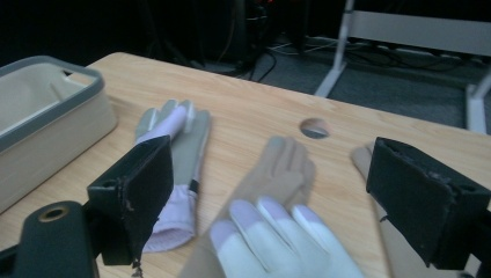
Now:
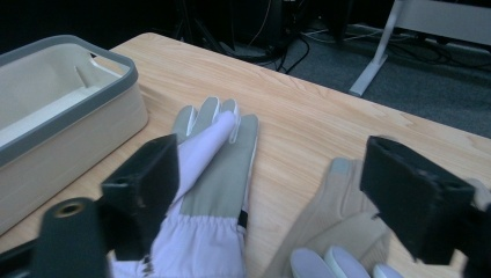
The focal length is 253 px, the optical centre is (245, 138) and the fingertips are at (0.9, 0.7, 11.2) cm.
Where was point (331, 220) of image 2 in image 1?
[264, 180]
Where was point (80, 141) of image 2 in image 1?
[56, 140]
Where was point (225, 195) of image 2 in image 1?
[179, 169]
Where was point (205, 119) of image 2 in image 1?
[164, 116]
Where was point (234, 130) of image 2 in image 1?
[188, 122]
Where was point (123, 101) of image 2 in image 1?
[91, 106]
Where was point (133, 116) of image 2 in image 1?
[102, 118]
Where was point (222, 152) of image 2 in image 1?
[178, 139]
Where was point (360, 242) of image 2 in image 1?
[284, 192]
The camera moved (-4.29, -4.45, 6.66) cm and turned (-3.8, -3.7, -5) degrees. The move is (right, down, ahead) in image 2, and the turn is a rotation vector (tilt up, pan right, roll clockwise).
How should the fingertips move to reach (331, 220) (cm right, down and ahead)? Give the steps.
In image 1: (264, 180)
Lens distortion: small
Without the rotation = (264, 180) rotated by (3.8, 3.7, 5) degrees = (277, 165)
Disparity in y = 165 − 220 = -55 px
Pixels from centre = 165 − 138 = 27 px
Depth = (focal length × move down − pixels from centre × move ahead) / disparity = (253 × (-4.45) − 27 × 6.66) / (-55) = (-1125.85 − 179.82) / (-55) = -1305.67 / (-55) = 23.7 cm
Right of the camera = (x − centre x) × depth / focal length = (331 − 245) × 23.7 / 253 = 8.1 cm
Down from the camera = (y − centre y) × depth / focal length = (220 − 138) × 23.7 / 253 = 7.7 cm
From the fingertips = (right, down, depth) − fingertips = (8.1, 7.7, 23.7) − (0.9, 0.7, 11.2) = (7.2, 7.0, 12.5) cm
Would closing now pinch that exact spot? no
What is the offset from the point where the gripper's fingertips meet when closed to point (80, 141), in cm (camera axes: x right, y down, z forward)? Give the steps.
In image 1: (56, 140)
Lens distortion: small
Without the rotation = (56, 140) rotated by (3.8, 3.7, 5) degrees = (81, 108)
Disparity in y = 108 − 141 = -33 px
Pixels from centre = 108 − 138 = -30 px
Depth = (focal length × move down − pixels from centre × move ahead) / disparity = (253 × (-4.45) − (-30) × 6.66) / (-33) = (-1125.85 − (-199.8)) / (-33) = -926.05 / (-33) = 28.1 cm
Right of the camera ≈ -18.5 cm
Down from the camera ≈ 0.4 cm
From the fingertips = (right, down, depth) − fingertips = (-18.5, 0.4, 28.1) − (0.9, 0.7, 11.2) = (-19.4, -0.3, 16.9) cm
Would closing now pinch that exact spot? no
